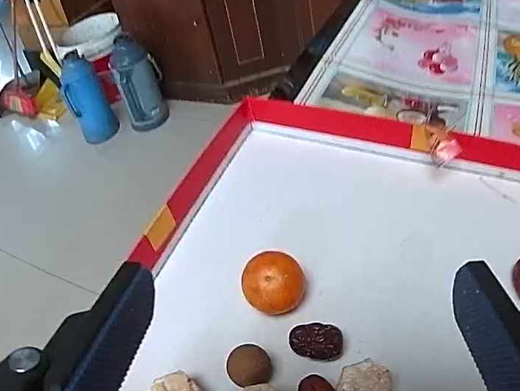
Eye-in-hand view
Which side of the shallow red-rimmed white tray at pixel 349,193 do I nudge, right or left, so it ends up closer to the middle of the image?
right
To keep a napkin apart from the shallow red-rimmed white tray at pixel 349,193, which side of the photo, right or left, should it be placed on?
left
